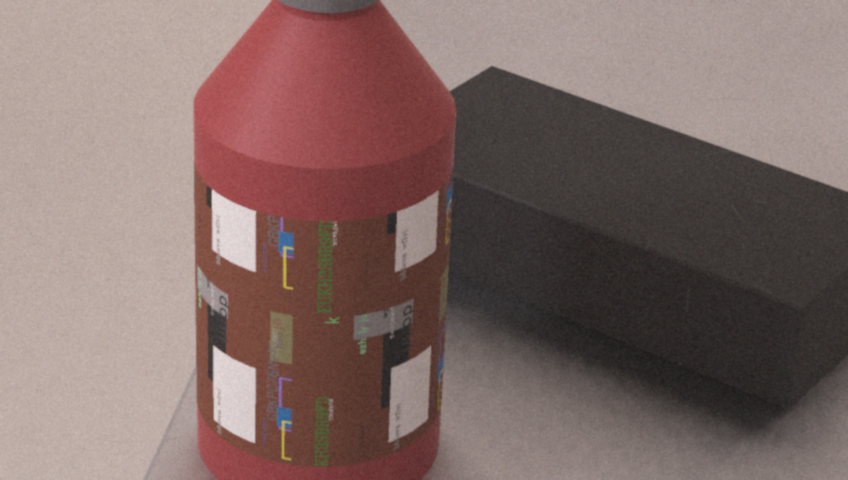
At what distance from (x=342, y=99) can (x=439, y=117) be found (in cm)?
3.0

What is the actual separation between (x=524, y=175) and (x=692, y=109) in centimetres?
13.9

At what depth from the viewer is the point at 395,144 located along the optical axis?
60.8cm

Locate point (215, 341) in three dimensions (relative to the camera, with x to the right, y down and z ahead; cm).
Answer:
(-5.6, 2.7, 64.5)

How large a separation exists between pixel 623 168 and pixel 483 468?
0.126 meters

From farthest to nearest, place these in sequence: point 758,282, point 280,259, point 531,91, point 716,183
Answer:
point 531,91 > point 716,183 > point 758,282 > point 280,259

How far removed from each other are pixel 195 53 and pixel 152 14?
0.105 m

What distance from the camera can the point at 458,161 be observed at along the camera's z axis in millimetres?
757

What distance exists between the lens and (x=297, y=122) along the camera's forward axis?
0.604 m

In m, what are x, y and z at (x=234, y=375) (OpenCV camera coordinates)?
(-0.051, 0.036, 0.644)

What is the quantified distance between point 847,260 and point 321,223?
0.601 feet

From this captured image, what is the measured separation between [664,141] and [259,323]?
0.194m

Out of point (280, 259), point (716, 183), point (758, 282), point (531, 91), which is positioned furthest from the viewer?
point (531, 91)

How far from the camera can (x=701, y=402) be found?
709mm

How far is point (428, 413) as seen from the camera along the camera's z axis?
0.663 metres

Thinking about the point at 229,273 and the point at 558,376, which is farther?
the point at 558,376

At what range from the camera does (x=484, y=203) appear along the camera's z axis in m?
0.747

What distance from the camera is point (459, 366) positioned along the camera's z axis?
2.366 ft

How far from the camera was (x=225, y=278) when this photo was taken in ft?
2.070

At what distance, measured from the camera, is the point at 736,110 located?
871 millimetres

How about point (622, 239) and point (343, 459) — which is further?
point (622, 239)

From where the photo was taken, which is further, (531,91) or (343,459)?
(531,91)

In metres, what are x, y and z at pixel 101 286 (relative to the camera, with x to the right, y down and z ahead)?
(-0.284, 0.041, 2.124)
